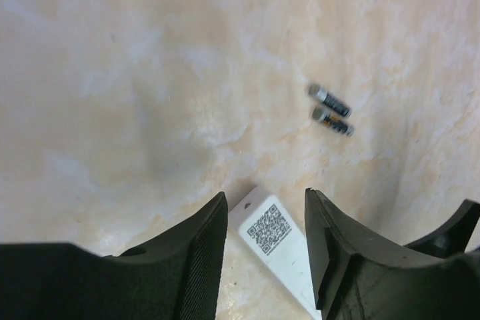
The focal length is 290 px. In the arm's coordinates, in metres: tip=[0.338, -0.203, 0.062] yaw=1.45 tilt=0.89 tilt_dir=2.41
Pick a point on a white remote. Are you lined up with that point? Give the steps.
White remote: pixel (260, 219)
Spot straight below the gripper: (226, 178)
Gap right in the image ~ 0.014 m
Gap up in the image ~ -0.025 m
Image right, in the arm's axes = (cos(yaw), sin(yaw)) = (cos(1.45), sin(1.45)) = (0.121, 0.993)
Image up, in the arm's axes = (-sin(yaw), cos(yaw)) = (-0.993, 0.121)
Move = gap right * image right + gap up * image up = 0.014 * (0.121, 0.993) + (-0.025) * (-0.993, 0.121) = (0.027, 0.011) m
Goal = tip + move = (0.338, -0.203) + (0.027, 0.011) = (0.365, -0.192) m
Length of the move = sqrt(0.027**2 + 0.011**2) = 0.029 m
Lined up (within 0.02 m)? 0.029 >= 0.02, so no
